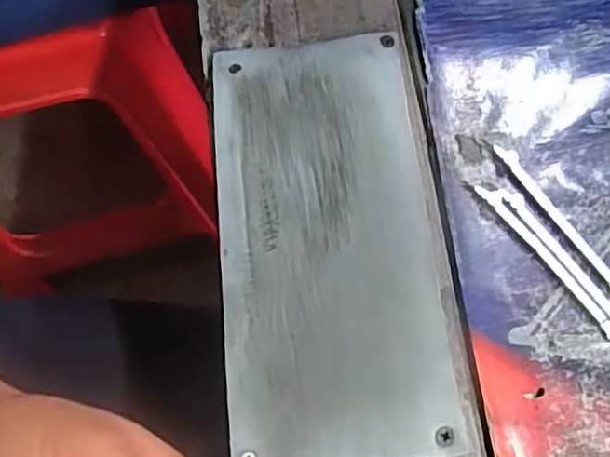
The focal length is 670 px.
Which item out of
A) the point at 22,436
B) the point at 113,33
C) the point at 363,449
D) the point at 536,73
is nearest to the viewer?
the point at 22,436

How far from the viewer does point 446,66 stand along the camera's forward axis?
0.335 metres

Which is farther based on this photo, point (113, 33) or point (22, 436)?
point (113, 33)

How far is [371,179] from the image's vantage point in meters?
0.309

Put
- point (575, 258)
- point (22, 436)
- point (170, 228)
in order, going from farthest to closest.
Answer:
1. point (170, 228)
2. point (575, 258)
3. point (22, 436)

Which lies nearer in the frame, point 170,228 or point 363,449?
point 363,449

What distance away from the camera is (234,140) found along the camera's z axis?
0.322m

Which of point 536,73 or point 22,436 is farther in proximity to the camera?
point 536,73

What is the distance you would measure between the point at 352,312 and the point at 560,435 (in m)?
0.100

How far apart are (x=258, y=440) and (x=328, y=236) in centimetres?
9.1

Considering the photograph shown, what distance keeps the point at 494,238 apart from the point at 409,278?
0.157 feet

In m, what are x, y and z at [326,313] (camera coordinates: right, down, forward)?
(0.010, 0.036, 0.290)

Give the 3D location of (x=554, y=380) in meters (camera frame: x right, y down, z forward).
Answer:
(0.107, 0.065, 0.283)

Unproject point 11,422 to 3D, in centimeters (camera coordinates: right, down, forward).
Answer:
(-9.9, 6.6, 24.0)

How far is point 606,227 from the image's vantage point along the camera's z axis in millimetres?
308

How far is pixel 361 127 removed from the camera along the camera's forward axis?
1.044ft

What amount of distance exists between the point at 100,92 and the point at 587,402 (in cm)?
50.4

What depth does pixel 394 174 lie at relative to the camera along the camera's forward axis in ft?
1.014

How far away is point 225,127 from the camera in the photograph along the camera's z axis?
0.324 m

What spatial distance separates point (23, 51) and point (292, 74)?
316mm

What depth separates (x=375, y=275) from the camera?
29.3cm

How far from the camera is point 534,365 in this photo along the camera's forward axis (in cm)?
28.5

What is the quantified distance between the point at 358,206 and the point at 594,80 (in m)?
0.144
